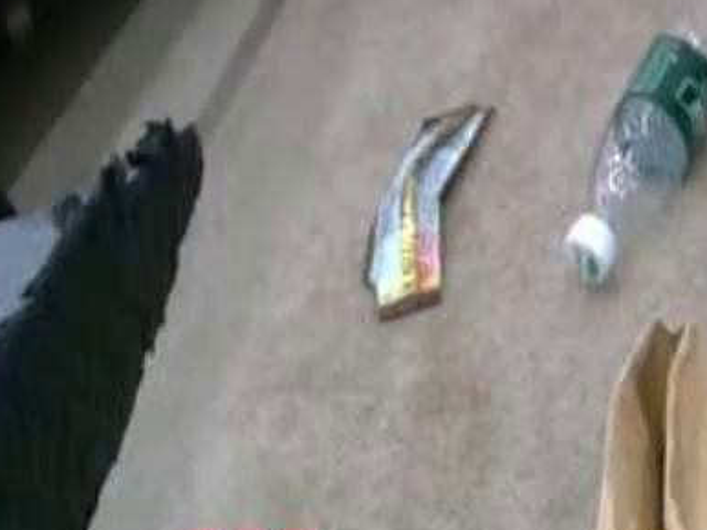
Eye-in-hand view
Measured from the camera, the spot at (217, 431) is 69 centimetres away.
Between the spot at (565, 131) and the spot at (422, 424), the one lying at greater depth is the spot at (565, 131).
Relative to the camera, the spot at (304, 516) sits at a depth of 59 centimetres.
Depth-wise, the spot at (544, 428) exceeds the spot at (26, 290) by 45 centimetres.
From the lens, the spot at (568, 354) is about 56 centimetres away.
